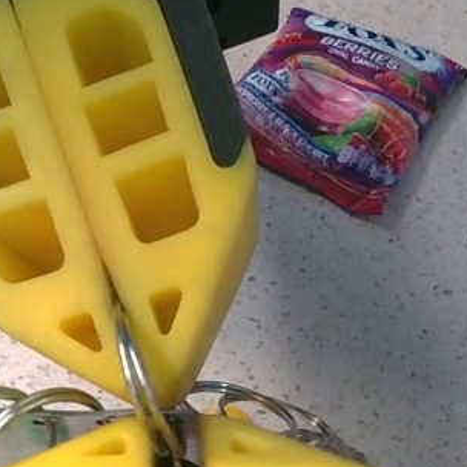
Let me know whether the candy packet at column 340, row 100 exceeds 3 inches in width. Answer yes or no. yes
How far is the candy packet at column 340, row 100 from where the picture was taken in inches? Digits only. 14.6
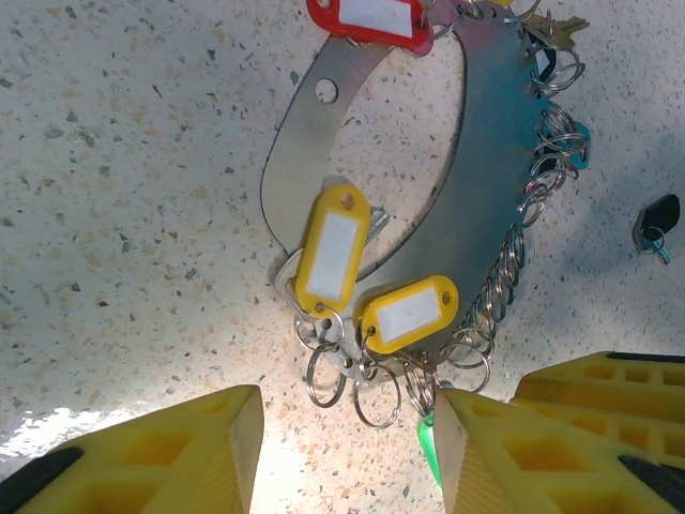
How far is the yellow-tagged key at column 414, row 311 from where the picture was taken in inches? Digits only. 6.5
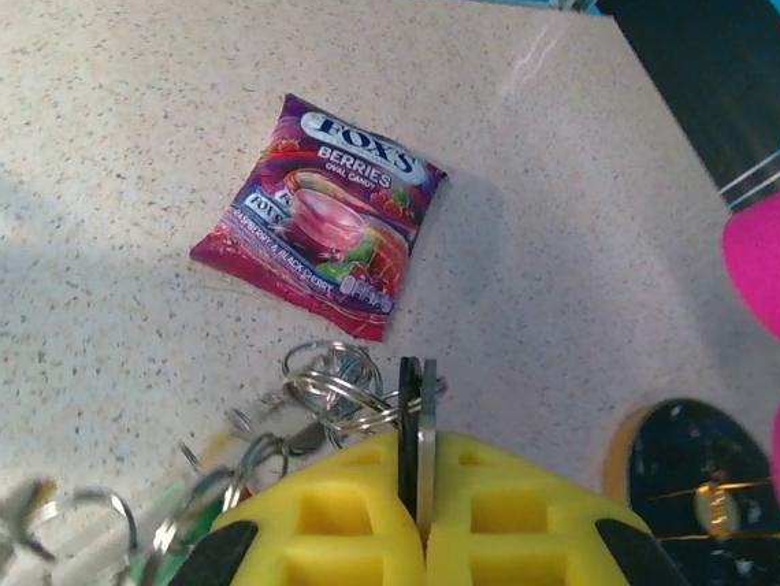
How far is the candy packet at column 322, row 223 from where the picture was taken in inches? Digits only. 13.7
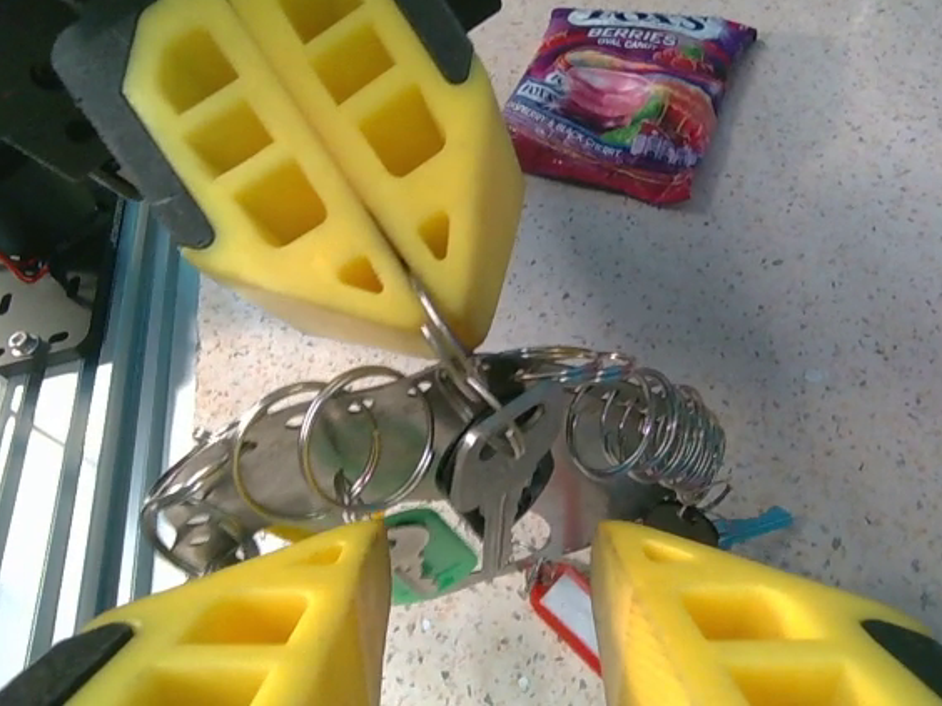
How far is the candy bag at column 613, row 109 from where the picture was taken in inches? Digits only. 14.5
